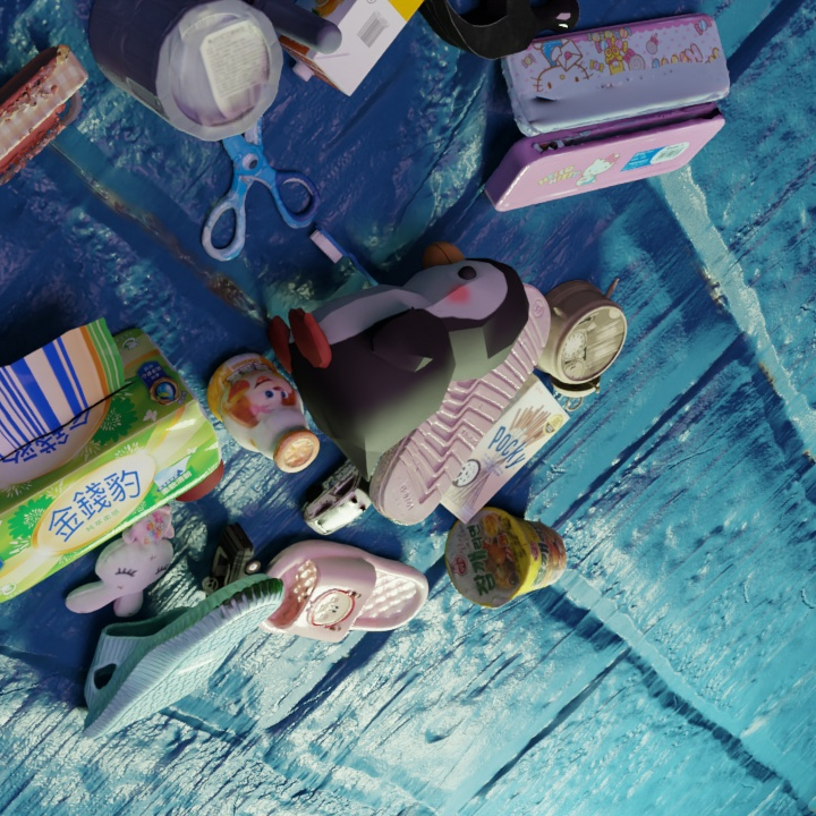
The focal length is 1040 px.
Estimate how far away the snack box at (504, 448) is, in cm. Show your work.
Opposite edges: (552, 394), (445, 508)
True size ~ 15.2 cm
Apparent size = sqrt((552 - 445)**2 + (508 - 394)**2) = 156 px
Distance = focal length * true size / apparent size = 1040 * 15.2 / 156 = 101.3 cm
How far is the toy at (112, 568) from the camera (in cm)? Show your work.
Opposite edges: (169, 505), (83, 613)
True size ~ 11.4 cm
Apparent size = sqrt((169 - 83)**2 + (613 - 505)**2) = 138 px
Distance = focal length * true size / apparent size = 1040 * 11.4 / 138 = 85.9 cm
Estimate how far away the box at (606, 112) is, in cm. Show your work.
Opposite edges: (486, 181), (723, 124)
True size ~ 19.5 cm
Apparent size = sqrt((723 - 486)**2 + (181 - 124)**2) = 244 px
Distance = focal length * true size / apparent size = 1040 * 19.5 / 244 = 83.1 cm
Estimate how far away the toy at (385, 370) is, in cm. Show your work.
Opposite edges: (318, 428), (508, 265)
True size ~ 19.0 cm
Apparent size = sqrt((508 - 318)**2 + (428 - 265)**2) = 250 px
Distance = focal length * true size / apparent size = 1040 * 19.0 / 250 = 79.0 cm
